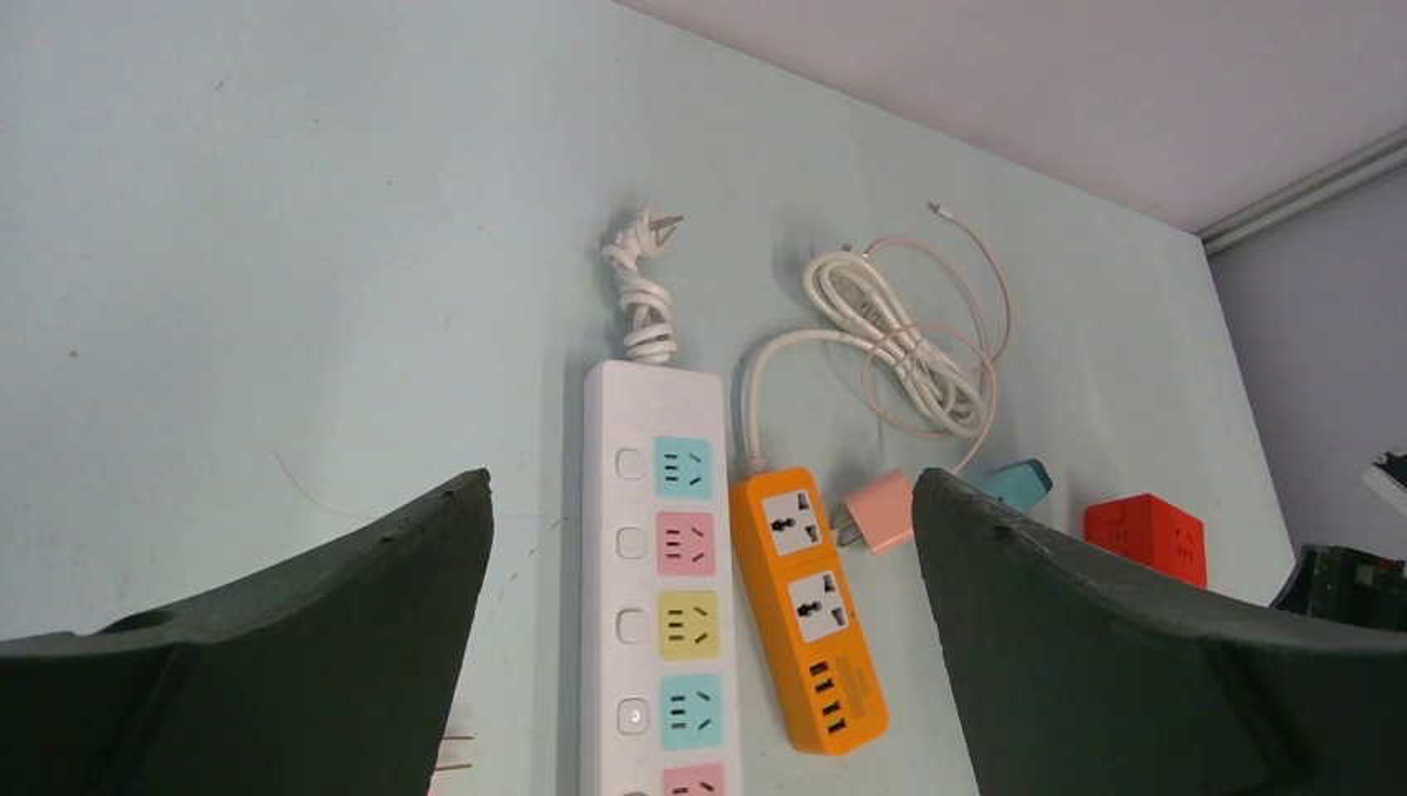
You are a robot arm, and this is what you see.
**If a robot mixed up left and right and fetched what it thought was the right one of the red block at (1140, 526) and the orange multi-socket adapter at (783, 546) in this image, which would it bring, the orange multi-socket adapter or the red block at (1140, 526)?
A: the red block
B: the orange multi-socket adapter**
B

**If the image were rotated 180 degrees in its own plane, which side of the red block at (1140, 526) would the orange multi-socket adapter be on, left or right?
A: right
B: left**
A

